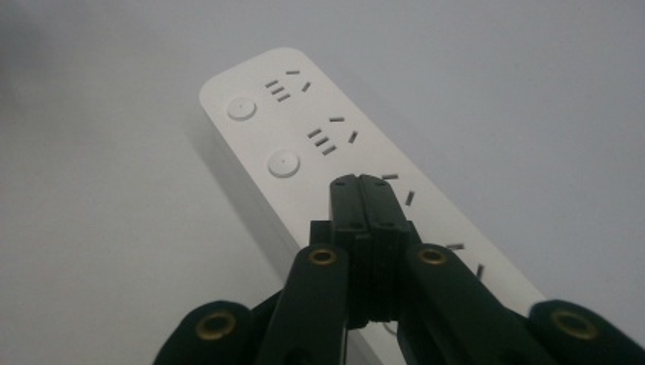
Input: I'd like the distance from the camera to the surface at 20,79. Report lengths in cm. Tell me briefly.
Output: About 23.0 centimeters from the camera.
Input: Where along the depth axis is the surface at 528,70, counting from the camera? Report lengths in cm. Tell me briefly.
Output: 23.5 centimeters, roughly.
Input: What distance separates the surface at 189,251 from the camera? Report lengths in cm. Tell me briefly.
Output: Close to 17.1 centimeters.
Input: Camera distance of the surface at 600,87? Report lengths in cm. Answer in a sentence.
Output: The camera is 22.7 centimeters from the surface at 600,87.
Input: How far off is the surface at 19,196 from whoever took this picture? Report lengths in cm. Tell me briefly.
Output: Estimated at 18.6 centimeters.
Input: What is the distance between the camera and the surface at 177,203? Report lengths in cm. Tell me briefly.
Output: Close to 18.4 centimeters.
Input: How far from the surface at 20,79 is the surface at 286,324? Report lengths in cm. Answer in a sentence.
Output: It comes to 28.7 centimeters.
